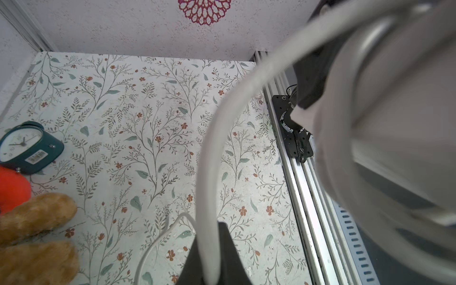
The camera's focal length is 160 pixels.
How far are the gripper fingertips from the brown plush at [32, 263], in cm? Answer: 33.3 cm
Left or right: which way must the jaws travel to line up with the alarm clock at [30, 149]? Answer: Left
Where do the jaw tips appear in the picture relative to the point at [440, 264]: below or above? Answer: Above
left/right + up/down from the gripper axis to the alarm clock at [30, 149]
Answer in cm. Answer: Left 36.7 cm, down 6.8 cm
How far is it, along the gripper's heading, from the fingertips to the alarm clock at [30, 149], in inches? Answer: 8.3 in
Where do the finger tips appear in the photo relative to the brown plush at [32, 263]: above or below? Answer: Above
